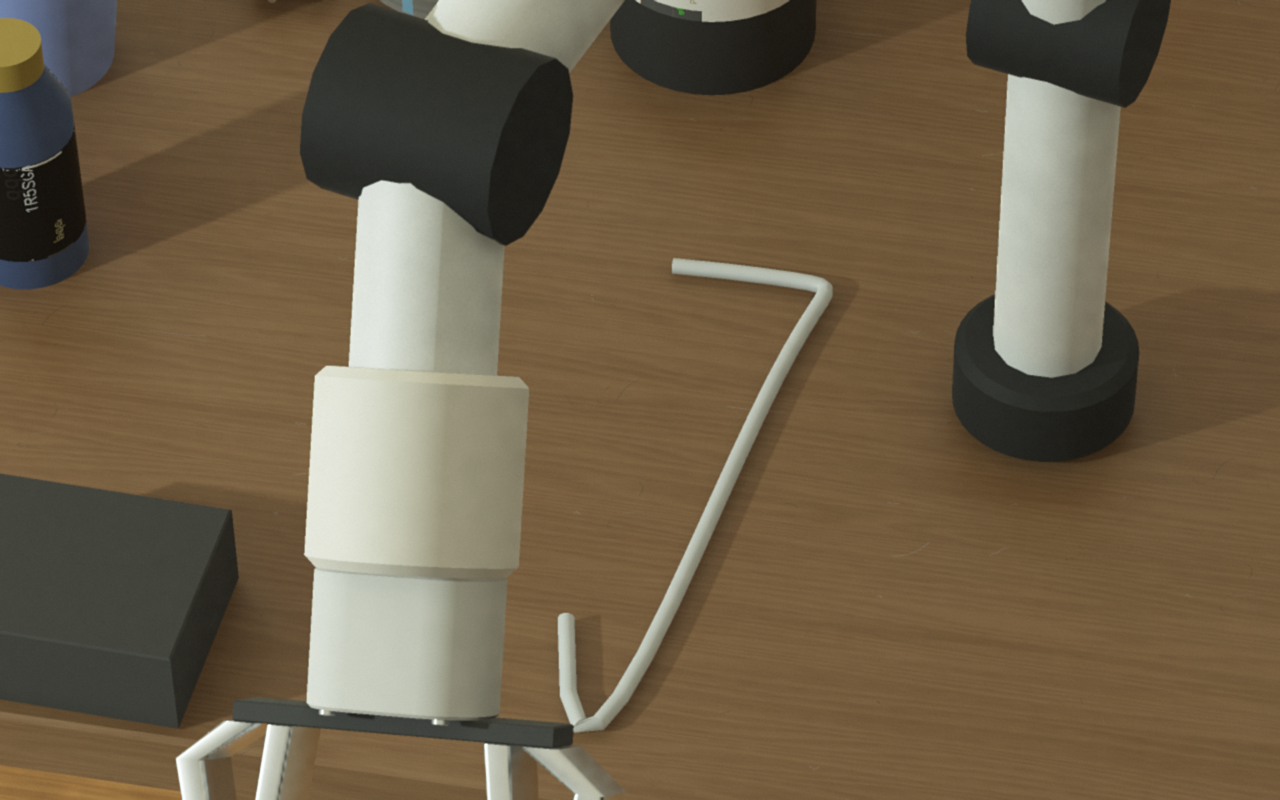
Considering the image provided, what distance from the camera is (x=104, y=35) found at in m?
1.955

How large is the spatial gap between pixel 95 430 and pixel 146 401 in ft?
0.081

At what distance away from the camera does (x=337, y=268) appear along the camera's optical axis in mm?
1885

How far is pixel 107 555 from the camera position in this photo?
5.634 feet

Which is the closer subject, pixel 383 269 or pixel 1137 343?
pixel 383 269

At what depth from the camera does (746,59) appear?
194.9 centimetres

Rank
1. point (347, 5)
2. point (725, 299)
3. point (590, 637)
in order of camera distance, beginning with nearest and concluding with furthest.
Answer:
point (590, 637)
point (725, 299)
point (347, 5)

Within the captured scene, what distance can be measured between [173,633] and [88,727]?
0.172ft

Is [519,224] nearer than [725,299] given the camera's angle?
Yes

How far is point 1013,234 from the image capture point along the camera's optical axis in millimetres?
1744

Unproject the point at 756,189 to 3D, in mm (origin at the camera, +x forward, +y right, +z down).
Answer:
(1916, 48, -87)

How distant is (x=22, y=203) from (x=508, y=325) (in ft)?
0.651

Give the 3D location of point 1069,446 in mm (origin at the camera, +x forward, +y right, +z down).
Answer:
(1791, 165, 18)

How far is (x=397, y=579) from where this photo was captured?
129.7 centimetres

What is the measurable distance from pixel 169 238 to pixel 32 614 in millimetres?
250

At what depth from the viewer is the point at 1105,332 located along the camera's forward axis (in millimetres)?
1802

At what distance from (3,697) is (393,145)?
490mm

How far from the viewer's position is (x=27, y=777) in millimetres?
2944

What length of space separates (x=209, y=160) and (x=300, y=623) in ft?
0.880

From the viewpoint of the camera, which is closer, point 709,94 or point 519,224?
point 519,224

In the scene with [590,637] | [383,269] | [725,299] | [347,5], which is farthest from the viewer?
[347,5]

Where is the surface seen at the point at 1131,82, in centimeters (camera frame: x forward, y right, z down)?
(167.8, 17.7, -11.4)

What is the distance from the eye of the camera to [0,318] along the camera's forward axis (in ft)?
6.121
